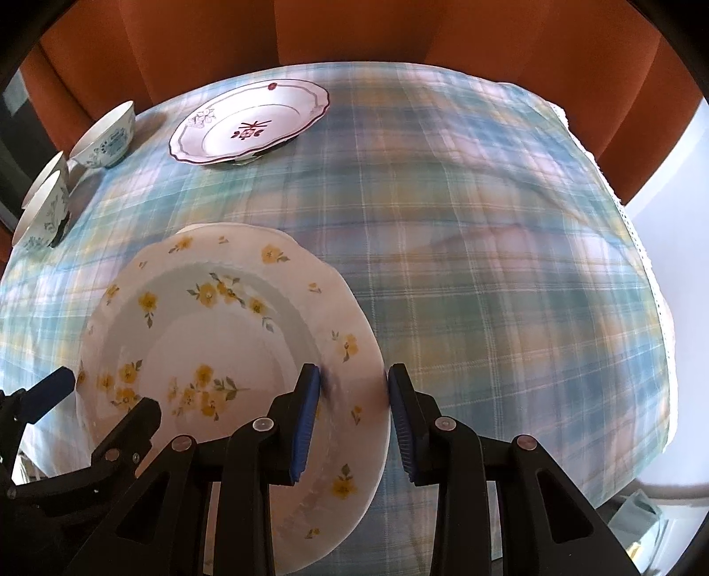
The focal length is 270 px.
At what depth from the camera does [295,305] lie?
127mm

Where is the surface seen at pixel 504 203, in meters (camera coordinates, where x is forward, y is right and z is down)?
(0.207, 0.136, -0.090)

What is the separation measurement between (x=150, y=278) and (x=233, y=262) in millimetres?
61

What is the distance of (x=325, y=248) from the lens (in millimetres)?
191

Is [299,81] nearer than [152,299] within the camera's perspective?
No

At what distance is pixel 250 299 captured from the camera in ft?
0.465

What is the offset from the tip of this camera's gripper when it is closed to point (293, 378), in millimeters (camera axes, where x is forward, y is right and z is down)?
(2, -31, 1)

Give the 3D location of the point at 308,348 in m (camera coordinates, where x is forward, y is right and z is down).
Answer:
(0.125, -0.021, 0.021)

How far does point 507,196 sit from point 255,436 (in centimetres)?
26.0

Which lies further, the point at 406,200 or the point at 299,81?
the point at 299,81

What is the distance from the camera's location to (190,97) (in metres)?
0.300

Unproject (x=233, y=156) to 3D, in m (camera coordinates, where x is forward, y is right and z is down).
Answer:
(0.187, -0.099, -0.122)

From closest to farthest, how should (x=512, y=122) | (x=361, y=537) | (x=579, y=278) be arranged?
(x=361, y=537)
(x=579, y=278)
(x=512, y=122)

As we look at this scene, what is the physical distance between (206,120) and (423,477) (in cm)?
37.6

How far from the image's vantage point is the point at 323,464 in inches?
3.92

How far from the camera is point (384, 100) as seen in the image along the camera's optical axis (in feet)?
0.906

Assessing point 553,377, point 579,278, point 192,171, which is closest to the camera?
point 553,377

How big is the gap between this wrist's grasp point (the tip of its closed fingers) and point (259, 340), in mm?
55

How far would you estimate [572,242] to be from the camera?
198 millimetres

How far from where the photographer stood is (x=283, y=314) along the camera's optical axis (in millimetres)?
133

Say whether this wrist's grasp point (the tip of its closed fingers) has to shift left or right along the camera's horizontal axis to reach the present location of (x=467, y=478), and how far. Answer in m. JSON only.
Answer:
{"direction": "right", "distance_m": 0.028}

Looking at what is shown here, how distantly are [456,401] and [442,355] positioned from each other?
0.031 meters

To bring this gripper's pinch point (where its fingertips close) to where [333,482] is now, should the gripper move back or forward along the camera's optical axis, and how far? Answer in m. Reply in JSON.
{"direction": "back", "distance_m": 0.035}

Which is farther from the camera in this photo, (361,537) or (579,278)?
(579,278)

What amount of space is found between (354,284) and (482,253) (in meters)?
0.102

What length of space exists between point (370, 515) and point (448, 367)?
106 mm

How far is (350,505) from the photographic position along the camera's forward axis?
0.086 m
